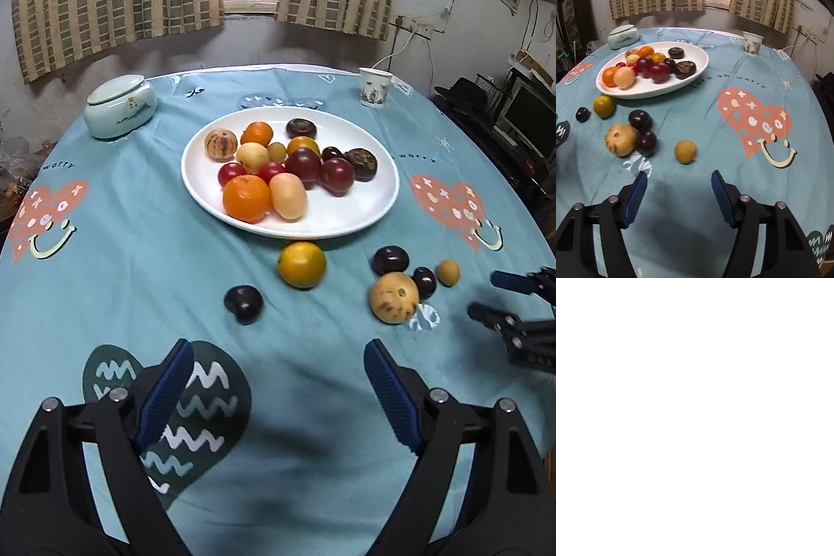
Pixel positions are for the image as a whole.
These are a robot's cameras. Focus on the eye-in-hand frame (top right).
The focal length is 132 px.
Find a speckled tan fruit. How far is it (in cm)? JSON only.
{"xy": [621, 140], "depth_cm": 15.2}
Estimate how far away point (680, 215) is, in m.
0.132
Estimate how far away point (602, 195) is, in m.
0.140
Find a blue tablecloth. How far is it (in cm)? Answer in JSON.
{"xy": [703, 106], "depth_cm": 20.6}
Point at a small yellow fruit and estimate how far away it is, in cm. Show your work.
Pixel: (685, 152)
Endpoints: (685, 140), (685, 164)
Span in pixels = 164 - 140 = 24 px
Actual span ≈ 2.9 cm
Depth = focal length · actual span / span in pixels = 132 · 2.9 / 24 = 16.0 cm
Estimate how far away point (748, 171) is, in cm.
15.3
